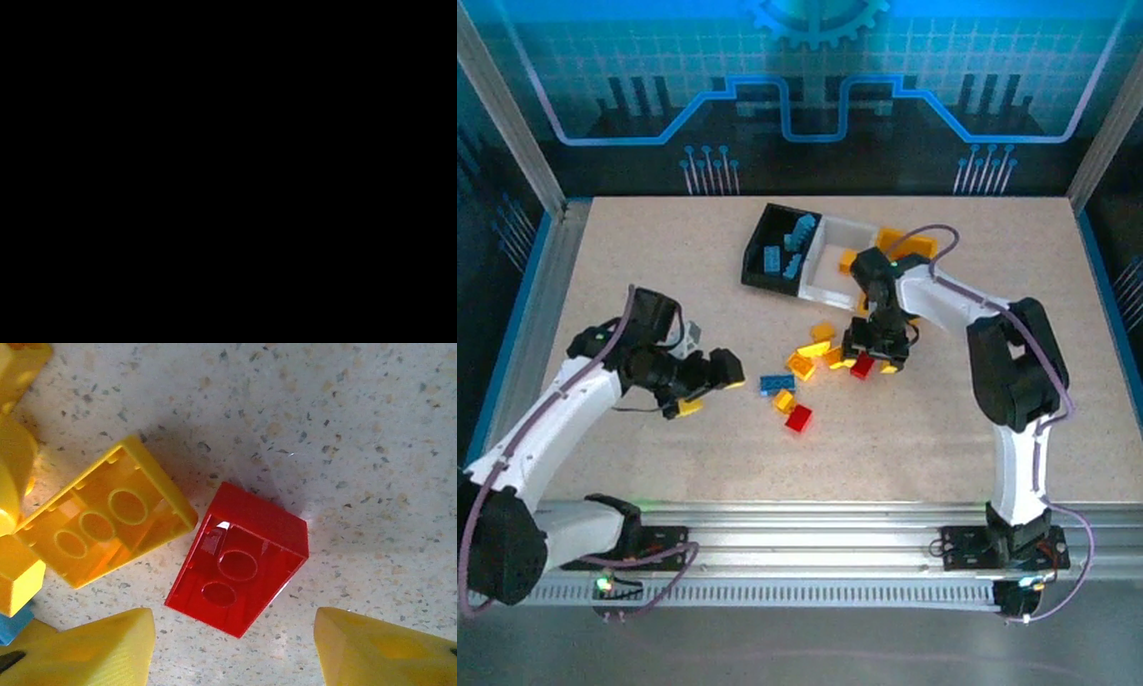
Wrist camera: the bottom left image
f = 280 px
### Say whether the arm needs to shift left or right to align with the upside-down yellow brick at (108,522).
left

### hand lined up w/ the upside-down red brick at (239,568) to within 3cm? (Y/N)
Y

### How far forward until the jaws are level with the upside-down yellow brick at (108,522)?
1.4cm

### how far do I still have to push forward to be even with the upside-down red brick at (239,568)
0.5cm

